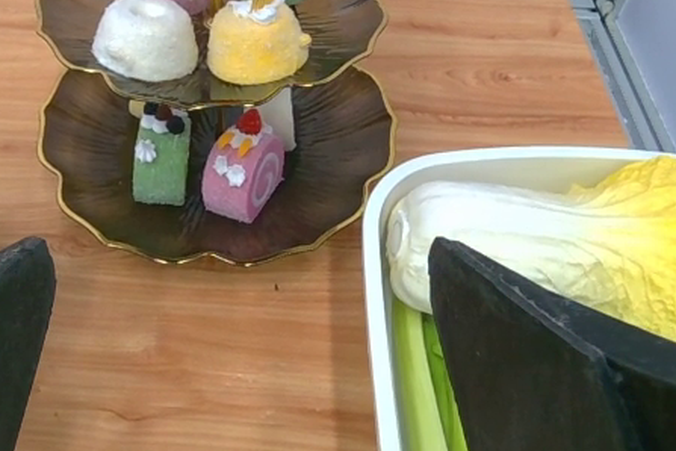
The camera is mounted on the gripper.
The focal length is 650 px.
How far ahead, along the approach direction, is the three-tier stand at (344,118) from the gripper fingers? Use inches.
about 10.2 inches
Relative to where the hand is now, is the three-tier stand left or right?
right
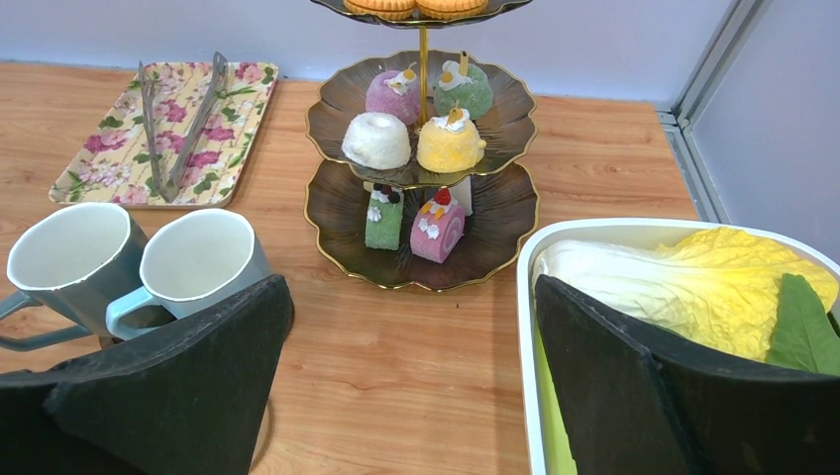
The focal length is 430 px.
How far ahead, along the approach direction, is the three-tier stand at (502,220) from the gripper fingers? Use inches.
about 8.8 inches
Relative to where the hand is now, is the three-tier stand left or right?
right
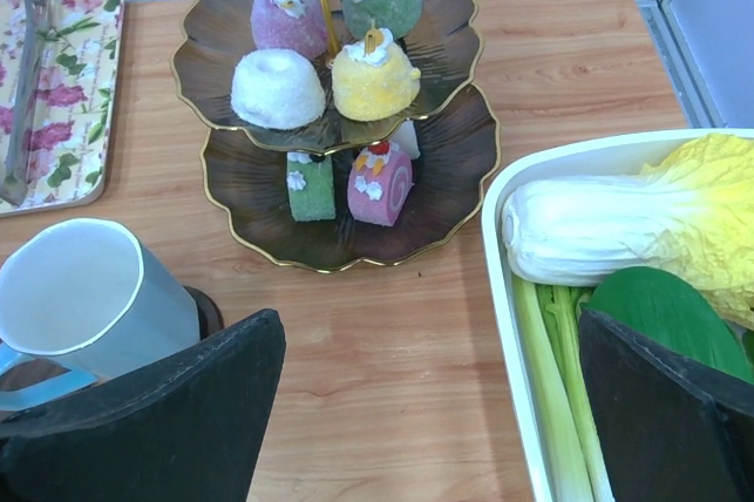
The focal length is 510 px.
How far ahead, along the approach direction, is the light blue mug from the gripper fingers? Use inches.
about 3.8 inches
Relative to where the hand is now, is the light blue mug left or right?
left
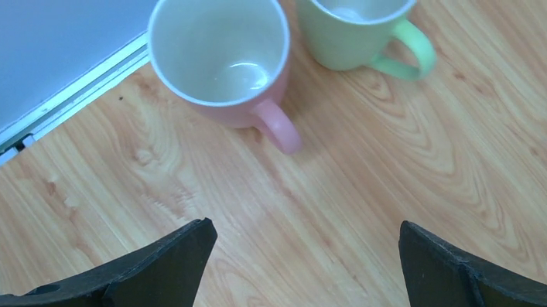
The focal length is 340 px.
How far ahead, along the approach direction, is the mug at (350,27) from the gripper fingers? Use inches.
about 4.8 inches
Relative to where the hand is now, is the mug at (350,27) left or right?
right
